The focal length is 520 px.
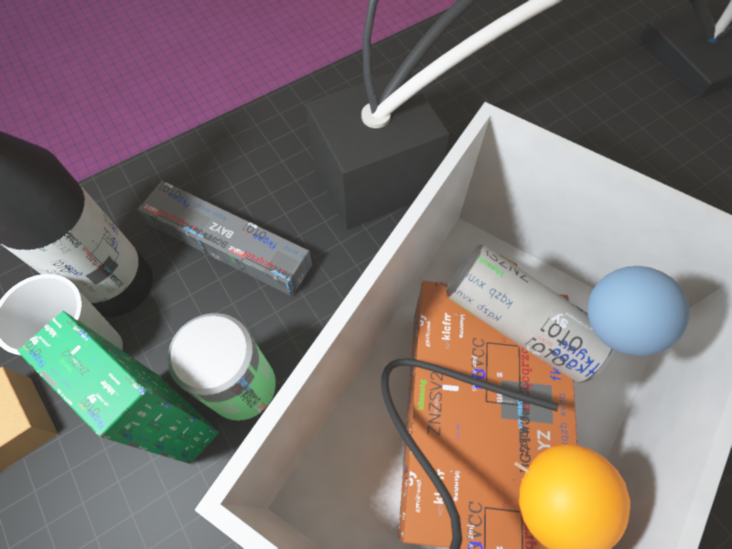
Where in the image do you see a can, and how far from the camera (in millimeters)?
(529, 314), 406 millimeters

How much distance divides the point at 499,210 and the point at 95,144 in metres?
1.46

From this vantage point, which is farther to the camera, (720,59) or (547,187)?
(720,59)

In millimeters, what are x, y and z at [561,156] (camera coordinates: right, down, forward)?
(163, -99, 433)

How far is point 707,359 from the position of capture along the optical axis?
0.40 m

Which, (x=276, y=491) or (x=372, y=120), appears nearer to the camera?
(x=276, y=491)

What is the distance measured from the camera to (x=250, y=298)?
55.4 centimetres

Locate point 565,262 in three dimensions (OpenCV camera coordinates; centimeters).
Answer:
(20.9, -1.3, 54.6)

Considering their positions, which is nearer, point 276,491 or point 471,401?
point 471,401

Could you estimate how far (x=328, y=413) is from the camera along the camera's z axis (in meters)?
0.49

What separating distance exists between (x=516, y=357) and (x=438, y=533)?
0.491 feet

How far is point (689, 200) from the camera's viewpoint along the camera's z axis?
1.324 feet

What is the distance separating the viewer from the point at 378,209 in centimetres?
57.7

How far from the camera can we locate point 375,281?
0.38m

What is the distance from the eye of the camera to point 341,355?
40.7 centimetres

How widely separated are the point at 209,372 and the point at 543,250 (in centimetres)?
35.9

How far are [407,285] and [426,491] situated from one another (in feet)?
0.65

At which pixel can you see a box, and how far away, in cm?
(475, 427), 40.6 cm

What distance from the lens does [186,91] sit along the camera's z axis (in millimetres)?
1675
